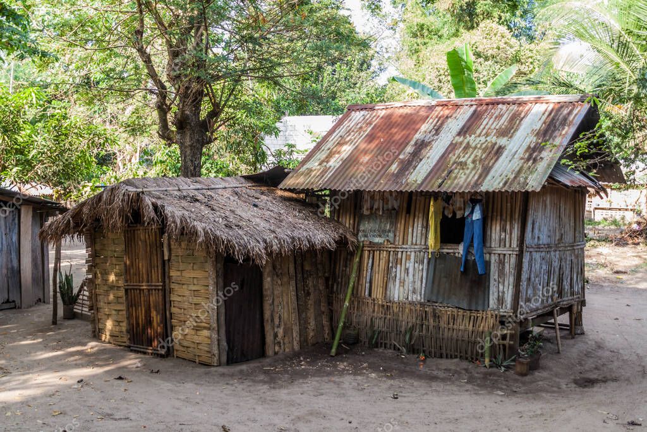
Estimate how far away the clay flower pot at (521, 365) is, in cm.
866.4
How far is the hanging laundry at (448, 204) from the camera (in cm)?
935.9
